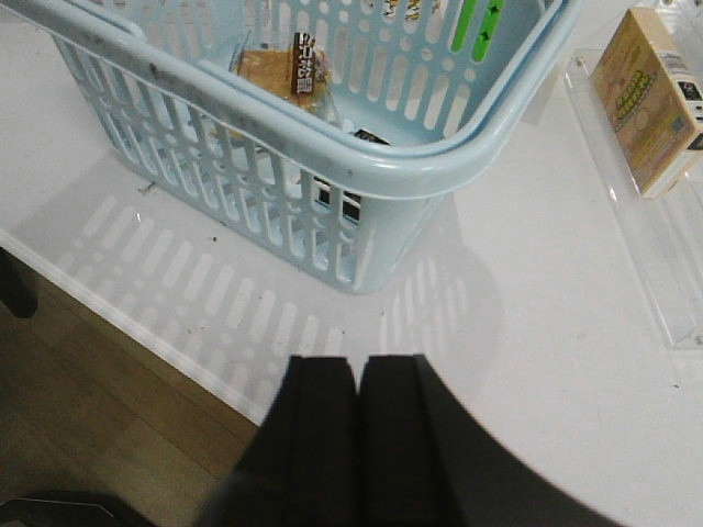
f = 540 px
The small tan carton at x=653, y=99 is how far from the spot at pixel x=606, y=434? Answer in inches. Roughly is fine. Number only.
11

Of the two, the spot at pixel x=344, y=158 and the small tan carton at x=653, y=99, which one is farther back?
small tan carton at x=653, y=99

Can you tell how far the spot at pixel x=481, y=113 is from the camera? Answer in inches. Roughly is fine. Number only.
10

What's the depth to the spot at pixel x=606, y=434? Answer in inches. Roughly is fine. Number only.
15

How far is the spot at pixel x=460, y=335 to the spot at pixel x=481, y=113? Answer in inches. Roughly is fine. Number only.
8

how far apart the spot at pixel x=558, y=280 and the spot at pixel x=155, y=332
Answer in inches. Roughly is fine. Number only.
12

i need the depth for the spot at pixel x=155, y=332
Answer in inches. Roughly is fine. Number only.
15

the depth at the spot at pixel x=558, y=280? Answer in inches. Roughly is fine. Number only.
17

